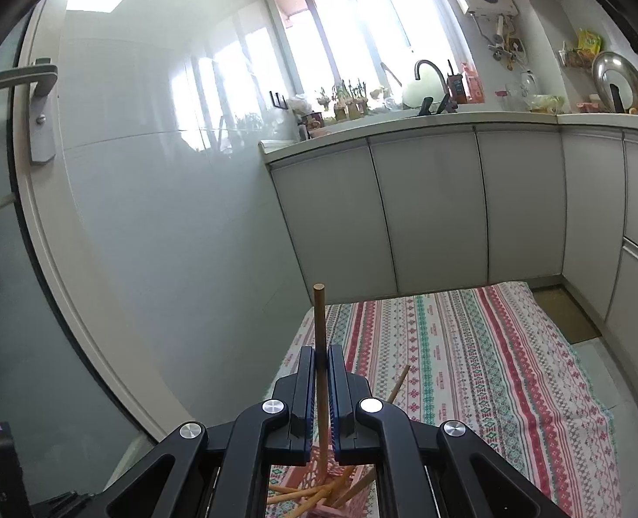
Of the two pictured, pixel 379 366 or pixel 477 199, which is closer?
pixel 379 366

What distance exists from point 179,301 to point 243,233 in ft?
1.129

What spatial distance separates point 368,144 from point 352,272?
53.2cm

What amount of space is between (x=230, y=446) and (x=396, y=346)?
1.661 ft

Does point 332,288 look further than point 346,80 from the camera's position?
No

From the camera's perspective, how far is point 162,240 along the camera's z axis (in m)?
0.516

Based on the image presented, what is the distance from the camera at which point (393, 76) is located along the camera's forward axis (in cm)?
129.7

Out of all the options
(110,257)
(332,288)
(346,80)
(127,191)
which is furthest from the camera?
(346,80)

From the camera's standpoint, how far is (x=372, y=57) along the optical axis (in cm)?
129.4

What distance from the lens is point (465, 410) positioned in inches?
12.63

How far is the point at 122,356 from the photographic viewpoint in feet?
0.886

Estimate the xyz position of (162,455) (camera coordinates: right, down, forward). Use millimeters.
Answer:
(-43, 52, 49)

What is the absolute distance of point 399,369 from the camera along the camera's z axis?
1.479ft

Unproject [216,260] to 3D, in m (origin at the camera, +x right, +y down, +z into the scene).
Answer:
(-0.274, 0.002, 0.682)

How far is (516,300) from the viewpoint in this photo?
506 millimetres

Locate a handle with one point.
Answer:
(38, 105)

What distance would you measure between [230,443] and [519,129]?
1.155m

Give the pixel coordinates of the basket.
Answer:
[334, 493]

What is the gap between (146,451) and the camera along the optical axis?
0.829 feet
